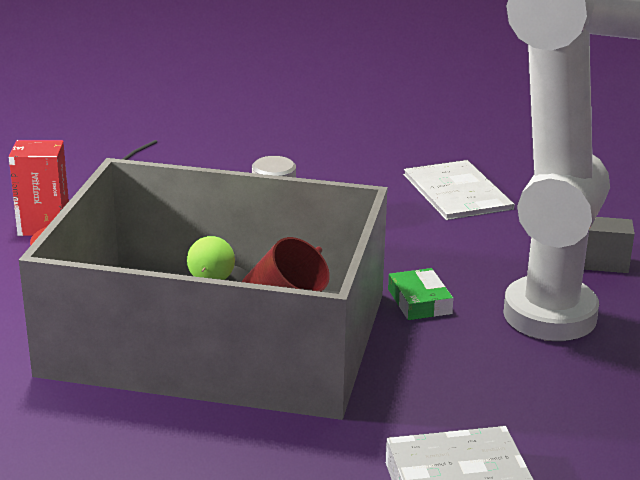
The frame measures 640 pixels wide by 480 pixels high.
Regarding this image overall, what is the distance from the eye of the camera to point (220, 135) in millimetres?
2238

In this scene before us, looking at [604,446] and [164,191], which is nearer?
[604,446]

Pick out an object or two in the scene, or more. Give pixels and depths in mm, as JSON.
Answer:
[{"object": "book", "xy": [458, 190], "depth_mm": 2031}]

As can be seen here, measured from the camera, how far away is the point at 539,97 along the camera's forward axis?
5.054 ft

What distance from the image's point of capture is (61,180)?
1870 mm

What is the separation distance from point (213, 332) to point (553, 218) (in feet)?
1.51

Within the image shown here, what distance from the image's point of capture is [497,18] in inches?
111.94

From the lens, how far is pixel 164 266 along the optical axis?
1797mm

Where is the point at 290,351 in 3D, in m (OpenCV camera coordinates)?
(-0.035, 0.132, 1.466)

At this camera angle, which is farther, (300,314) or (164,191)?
(164,191)

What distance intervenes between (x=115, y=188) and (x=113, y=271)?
0.31 m

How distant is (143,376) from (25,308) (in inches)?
6.55

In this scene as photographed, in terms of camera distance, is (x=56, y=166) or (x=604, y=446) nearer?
(x=604, y=446)

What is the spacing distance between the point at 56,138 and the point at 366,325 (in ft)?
2.79

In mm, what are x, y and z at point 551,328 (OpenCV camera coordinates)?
(307, 117, 1644)

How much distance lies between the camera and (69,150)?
217.1 cm

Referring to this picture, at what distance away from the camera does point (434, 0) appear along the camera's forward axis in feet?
9.69

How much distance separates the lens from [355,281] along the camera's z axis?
147.4 cm
